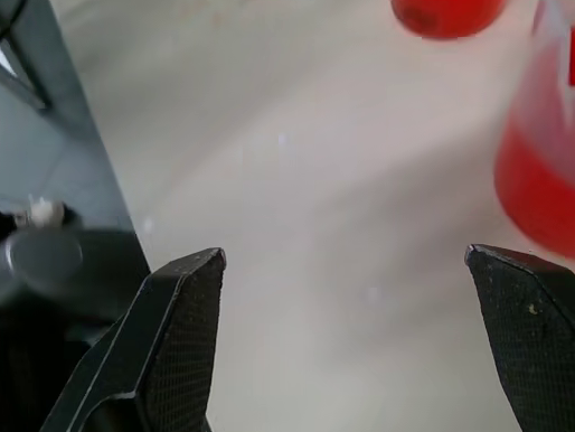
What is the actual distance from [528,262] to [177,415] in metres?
0.07

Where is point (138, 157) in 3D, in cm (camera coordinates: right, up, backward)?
(-8.9, 3.5, -27.0)

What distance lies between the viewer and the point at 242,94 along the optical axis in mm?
266

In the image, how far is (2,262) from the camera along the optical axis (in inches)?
14.16

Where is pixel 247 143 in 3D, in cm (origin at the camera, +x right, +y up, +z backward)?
(-2.2, 4.0, -25.0)

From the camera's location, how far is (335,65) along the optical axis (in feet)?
0.84

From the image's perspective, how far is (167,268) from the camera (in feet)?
0.28

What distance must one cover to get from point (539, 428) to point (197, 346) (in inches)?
2.33

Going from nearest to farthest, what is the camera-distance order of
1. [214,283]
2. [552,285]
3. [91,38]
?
[552,285], [214,283], [91,38]

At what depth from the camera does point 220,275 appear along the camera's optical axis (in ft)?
0.32

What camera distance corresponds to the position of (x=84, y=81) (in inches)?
12.24

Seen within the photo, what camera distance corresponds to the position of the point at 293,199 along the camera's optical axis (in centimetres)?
22.6

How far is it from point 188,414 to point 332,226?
14.9 cm

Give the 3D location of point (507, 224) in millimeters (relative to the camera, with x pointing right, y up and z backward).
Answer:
(98, -4, -193)

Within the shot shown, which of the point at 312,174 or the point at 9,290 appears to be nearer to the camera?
the point at 312,174

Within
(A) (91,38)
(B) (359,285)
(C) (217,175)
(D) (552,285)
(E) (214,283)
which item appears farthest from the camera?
(A) (91,38)

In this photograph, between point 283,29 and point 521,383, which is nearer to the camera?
point 521,383

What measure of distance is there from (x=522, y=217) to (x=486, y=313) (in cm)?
10.9

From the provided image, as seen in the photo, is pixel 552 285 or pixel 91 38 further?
pixel 91 38

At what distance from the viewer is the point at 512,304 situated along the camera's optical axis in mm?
79

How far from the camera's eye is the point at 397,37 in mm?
256

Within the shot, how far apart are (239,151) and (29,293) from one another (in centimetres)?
23.7

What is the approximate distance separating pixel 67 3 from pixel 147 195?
197 millimetres
